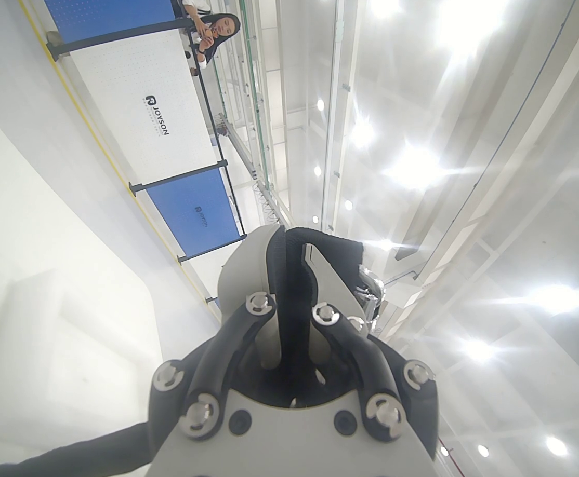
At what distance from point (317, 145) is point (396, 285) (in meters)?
4.14

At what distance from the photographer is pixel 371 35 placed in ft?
13.66

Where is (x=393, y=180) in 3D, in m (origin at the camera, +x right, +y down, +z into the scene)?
(2.104, -1.171, 5.020)

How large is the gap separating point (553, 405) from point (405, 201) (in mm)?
4398

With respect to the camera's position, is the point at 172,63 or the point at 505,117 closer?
the point at 172,63

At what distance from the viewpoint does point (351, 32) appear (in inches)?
162.18

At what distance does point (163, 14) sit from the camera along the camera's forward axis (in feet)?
6.87

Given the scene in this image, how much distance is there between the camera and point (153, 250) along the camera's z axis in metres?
3.10

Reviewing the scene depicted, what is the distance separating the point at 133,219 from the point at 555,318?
19.289 feet

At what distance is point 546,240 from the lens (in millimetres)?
3145

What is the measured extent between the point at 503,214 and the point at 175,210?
4.85 meters

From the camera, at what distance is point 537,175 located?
3.04 m

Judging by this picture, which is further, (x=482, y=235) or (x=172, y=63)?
(x=482, y=235)

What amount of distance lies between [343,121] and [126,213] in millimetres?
4265

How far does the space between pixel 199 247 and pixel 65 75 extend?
247.7cm

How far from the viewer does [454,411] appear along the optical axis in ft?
19.64

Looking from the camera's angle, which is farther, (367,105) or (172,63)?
(367,105)

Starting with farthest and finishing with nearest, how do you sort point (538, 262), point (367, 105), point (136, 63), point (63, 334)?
1. point (367, 105)
2. point (538, 262)
3. point (136, 63)
4. point (63, 334)

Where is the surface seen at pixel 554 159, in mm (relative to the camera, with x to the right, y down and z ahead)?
(3275, -995, 2794)

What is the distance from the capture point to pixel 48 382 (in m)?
0.23

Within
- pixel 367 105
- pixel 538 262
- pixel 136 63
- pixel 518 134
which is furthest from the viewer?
pixel 367 105

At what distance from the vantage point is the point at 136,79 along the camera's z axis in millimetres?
2346

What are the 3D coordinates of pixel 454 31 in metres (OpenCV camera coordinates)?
(2.135, -2.701, 3.072)
